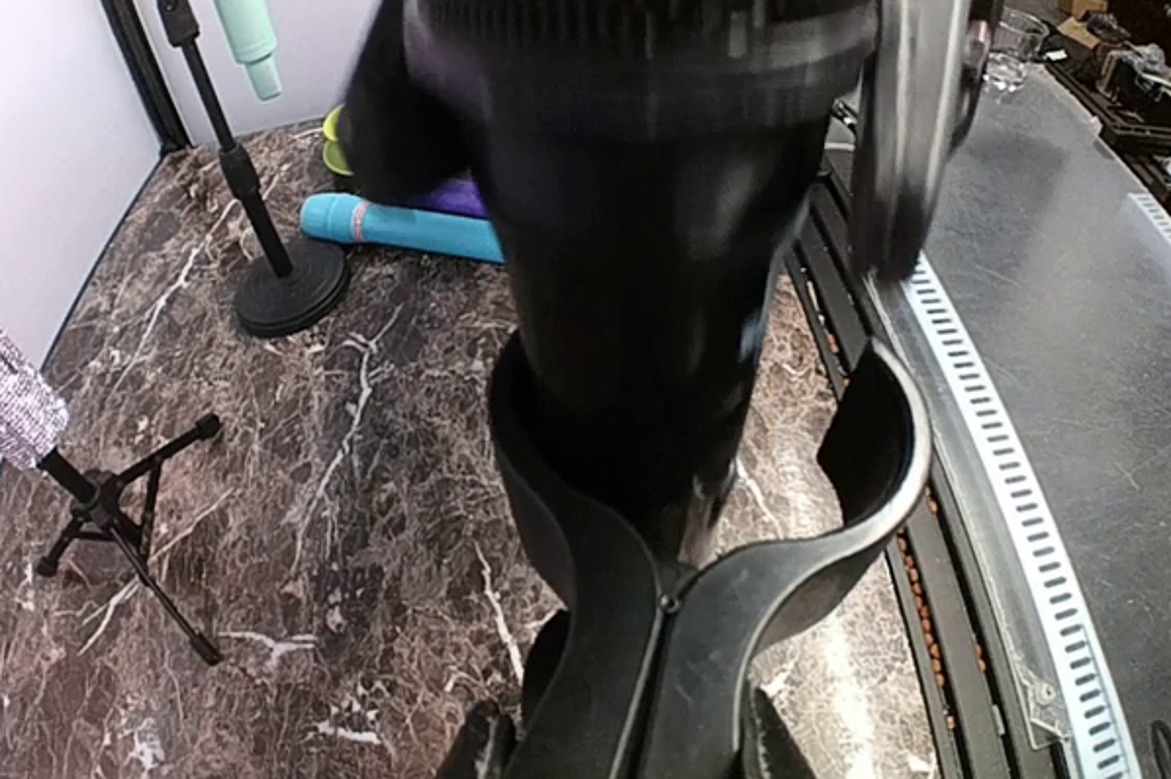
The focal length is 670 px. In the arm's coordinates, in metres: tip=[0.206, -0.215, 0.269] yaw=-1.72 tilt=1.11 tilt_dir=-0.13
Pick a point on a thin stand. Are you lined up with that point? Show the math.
Thin stand: pixel (100, 521)
Going straight down, the gripper lands at: (621, 724)
Gap right in the picture: about -0.319 m
Gap up in the picture: about 0.119 m
Picture right, in the arm's axes = (cos(yaw), sin(yaw)) = (cos(-1.72), sin(-1.72)) = (-0.149, -0.989)
Picture up, in the arm's axes = (-sin(yaw), cos(yaw)) = (0.989, -0.149)
Move = gap right * picture right + gap up * picture up = -0.319 * (-0.149, -0.989) + 0.119 * (0.989, -0.149) = (0.165, 0.298) m
Target = tip + move = (0.206, -0.215) + (0.165, 0.298) = (0.371, 0.083) m
Distance to move = sqrt(0.165^2 + 0.298^2) = 0.341 m
Lined up (within 0.02 m)? 0.341 >= 0.02, so no
